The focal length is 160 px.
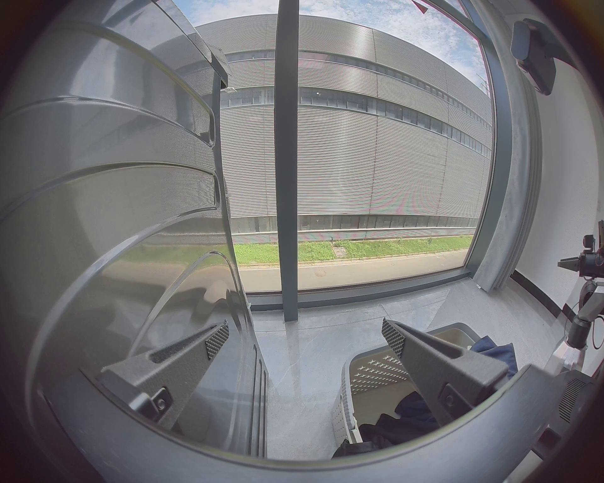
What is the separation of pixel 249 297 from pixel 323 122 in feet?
2.94

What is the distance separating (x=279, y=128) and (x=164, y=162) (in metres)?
0.43

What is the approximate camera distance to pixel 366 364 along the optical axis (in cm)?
29.9

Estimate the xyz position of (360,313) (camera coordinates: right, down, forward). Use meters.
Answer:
(0.308, 0.380, 0.786)

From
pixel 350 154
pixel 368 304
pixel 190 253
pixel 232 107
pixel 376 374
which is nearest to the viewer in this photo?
pixel 190 253

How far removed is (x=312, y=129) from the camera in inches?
22.18

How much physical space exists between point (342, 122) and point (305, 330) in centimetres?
91.7

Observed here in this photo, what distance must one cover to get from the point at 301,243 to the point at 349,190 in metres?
0.33

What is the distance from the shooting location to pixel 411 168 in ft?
2.19

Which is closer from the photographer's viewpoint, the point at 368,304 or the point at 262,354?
the point at 262,354

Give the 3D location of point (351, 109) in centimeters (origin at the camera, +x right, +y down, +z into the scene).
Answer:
(20.3, -53.6, 53.9)

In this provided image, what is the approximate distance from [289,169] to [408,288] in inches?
37.97

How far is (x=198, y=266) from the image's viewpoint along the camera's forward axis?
6.19 inches

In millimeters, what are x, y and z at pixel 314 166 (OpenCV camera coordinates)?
(51, -305, 629)

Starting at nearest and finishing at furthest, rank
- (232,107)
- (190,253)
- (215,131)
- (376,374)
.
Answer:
(190,253)
(215,131)
(376,374)
(232,107)

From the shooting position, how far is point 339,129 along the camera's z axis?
572mm

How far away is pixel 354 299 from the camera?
2.814ft

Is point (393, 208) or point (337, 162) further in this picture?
point (393, 208)

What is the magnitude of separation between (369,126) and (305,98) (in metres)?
0.29

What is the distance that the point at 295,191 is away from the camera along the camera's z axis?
1.674 ft

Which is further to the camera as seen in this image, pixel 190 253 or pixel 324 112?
pixel 324 112

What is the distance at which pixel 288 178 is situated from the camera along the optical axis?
0.49 metres

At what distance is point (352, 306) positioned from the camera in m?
0.84
